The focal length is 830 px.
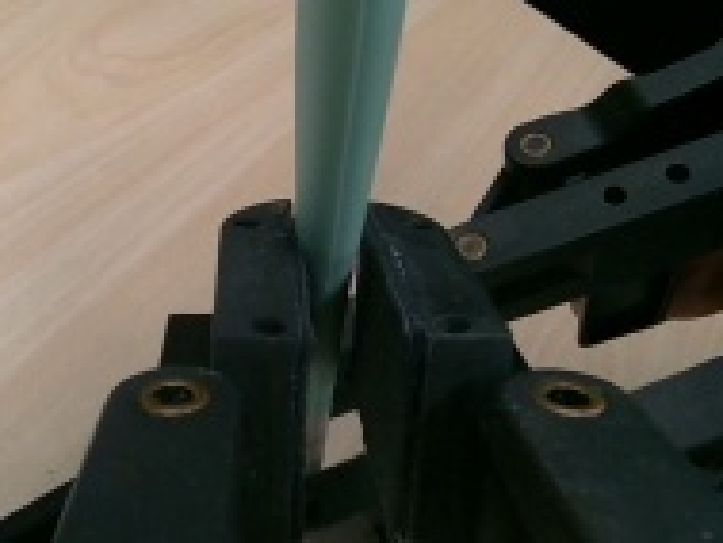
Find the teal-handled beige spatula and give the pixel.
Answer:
[353, 47]

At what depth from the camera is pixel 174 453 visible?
0.066 metres

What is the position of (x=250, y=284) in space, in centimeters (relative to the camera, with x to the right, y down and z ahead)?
(-1.2, 0.1, 8.7)

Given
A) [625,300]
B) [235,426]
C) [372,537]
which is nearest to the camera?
[235,426]

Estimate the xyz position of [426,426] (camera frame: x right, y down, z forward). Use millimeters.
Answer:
(6, 14, 79)

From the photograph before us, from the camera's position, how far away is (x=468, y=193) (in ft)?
1.061

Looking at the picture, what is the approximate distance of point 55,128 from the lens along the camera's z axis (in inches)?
10.22

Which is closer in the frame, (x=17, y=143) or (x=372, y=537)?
(x=372, y=537)

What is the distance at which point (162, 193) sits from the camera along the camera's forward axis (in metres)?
0.262

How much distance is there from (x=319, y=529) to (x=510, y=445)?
48 mm

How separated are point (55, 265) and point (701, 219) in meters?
0.168

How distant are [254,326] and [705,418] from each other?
2.65 inches

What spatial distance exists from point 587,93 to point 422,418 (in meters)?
0.352

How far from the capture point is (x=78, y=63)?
0.924 ft

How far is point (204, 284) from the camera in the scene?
9.76 inches

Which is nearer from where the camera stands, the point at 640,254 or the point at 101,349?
the point at 640,254

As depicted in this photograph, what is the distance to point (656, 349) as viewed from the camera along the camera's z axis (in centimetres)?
31.1

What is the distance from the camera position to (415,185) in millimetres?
314
